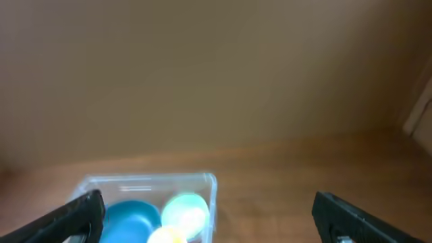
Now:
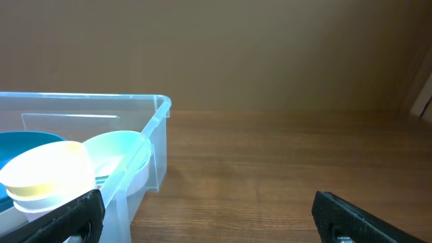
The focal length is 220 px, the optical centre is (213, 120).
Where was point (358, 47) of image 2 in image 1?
[353, 89]
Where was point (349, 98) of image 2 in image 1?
[350, 124]
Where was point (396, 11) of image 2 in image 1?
[382, 61]
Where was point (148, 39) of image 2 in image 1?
[183, 108]
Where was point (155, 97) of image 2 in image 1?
[205, 177]
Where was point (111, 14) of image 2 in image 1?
[154, 96]
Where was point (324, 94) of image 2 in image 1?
[328, 124]
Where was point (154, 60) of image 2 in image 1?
[190, 120]
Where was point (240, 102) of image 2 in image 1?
[260, 138]
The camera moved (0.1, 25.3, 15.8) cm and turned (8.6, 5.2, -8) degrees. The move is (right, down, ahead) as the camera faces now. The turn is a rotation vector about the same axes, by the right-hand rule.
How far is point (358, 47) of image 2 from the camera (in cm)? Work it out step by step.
Match in image 1: (353, 89)
Lens distortion: small
Corrected for the turn = (353, 89) rotated by (-8.6, -5.2, 8) degrees = (327, 140)
Parallax in y = 140 − 47 = 93 px
Pixels from centre = 140 − 120 = 20 px
Depth = (focal length × move down − pixels from centre × move ahead) / parallax = (220 × 25.3 − 20 × 15.8) / 93 = (5566 − 316) / 93 = 5250 / 93 = 56.5 cm
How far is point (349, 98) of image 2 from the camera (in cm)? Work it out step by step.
Match in image 1: (350, 124)
Lens distortion: small
Corrected for the turn = (350, 124) rotated by (-8.6, -5.2, 8) degrees = (322, 173)
Parallax in y = 173 − 98 = 75 px
Pixels from centre = 173 − 120 = 53 px
Depth = (focal length × move down − pixels from centre × move ahead) / parallax = (220 × 25.3 − 53 × 15.8) / 75 = (5566 − 837.4) / 75 = 4728.6 / 75 = 63.0 cm
